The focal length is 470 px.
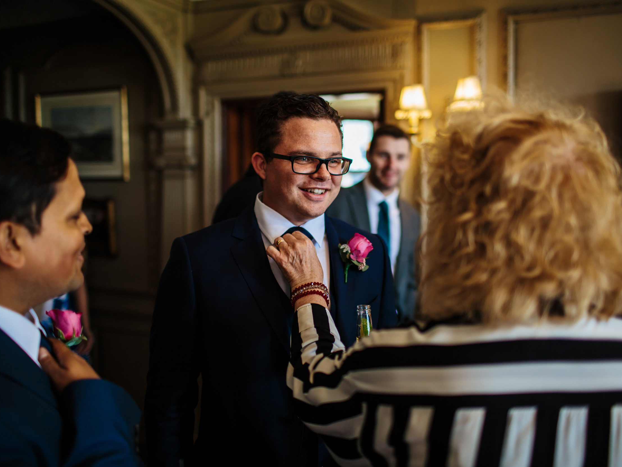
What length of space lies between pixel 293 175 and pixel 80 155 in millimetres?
4252

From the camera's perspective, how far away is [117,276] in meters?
4.95

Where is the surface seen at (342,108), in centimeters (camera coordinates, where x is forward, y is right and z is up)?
(679, 46, 182)

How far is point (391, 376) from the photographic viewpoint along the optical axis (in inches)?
33.3

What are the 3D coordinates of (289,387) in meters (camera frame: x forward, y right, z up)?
(1.05, -0.05, -0.34)

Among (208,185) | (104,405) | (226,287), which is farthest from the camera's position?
(208,185)

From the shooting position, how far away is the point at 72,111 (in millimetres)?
4974

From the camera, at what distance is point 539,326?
800 mm

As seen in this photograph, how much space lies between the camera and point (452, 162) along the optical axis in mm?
896

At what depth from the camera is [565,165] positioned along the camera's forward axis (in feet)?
2.65

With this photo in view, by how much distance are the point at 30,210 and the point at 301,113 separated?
858 mm

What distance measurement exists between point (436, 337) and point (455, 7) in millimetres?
3660

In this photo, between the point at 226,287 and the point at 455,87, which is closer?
the point at 226,287

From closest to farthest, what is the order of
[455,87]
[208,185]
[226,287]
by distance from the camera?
[226,287], [455,87], [208,185]

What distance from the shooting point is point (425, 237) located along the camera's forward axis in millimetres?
978

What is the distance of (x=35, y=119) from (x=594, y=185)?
573cm

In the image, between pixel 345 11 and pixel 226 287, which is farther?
pixel 345 11

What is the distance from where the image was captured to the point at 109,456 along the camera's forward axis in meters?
0.84

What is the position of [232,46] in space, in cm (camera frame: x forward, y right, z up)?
(436, -73, 174)

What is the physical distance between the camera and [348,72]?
4.02 meters

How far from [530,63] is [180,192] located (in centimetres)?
325

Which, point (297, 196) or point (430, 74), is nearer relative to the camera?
point (297, 196)

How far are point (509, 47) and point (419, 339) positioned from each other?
3.50 meters
